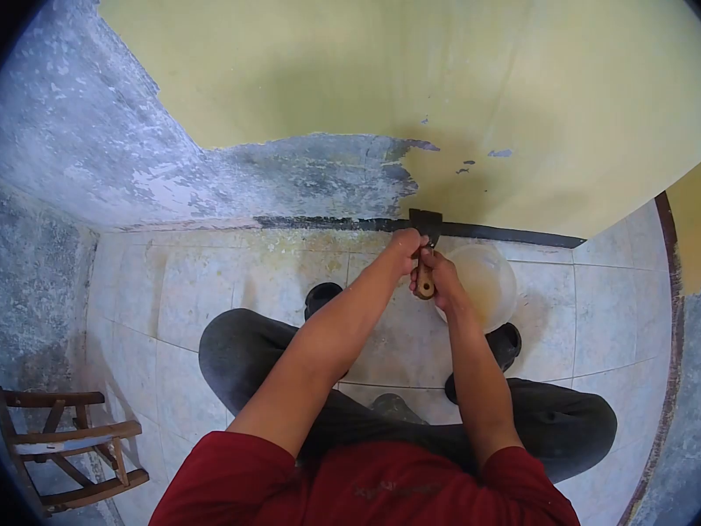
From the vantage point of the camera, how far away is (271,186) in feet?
1.938

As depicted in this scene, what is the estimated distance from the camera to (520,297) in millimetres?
709

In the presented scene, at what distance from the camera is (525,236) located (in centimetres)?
69.9

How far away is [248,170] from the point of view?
1.732 feet

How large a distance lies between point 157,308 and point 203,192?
1.975ft

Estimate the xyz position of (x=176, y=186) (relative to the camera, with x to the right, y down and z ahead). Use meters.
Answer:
(-0.472, -0.204, 0.592)

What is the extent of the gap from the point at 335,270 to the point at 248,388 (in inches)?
21.61

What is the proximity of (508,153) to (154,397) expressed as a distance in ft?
4.561

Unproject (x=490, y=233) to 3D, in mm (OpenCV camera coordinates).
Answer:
(405, -86, 704)

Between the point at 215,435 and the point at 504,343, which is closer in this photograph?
the point at 215,435

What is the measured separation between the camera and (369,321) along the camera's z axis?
379 millimetres

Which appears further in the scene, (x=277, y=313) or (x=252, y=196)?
(x=277, y=313)

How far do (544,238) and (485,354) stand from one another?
56.3cm

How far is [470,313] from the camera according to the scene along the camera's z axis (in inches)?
16.11

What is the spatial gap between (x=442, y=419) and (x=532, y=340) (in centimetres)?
36.6

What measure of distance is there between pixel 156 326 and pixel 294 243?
0.699m

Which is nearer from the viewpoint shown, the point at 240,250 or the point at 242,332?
the point at 242,332

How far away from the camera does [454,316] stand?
0.430 meters

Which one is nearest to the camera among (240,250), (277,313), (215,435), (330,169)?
(215,435)

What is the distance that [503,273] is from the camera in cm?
54.9

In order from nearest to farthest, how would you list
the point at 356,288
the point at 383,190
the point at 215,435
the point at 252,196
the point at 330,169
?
1. the point at 215,435
2. the point at 356,288
3. the point at 330,169
4. the point at 383,190
5. the point at 252,196

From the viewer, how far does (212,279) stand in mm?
875

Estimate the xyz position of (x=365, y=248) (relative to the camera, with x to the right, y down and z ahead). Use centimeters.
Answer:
(4.5, -4.4, 80.9)
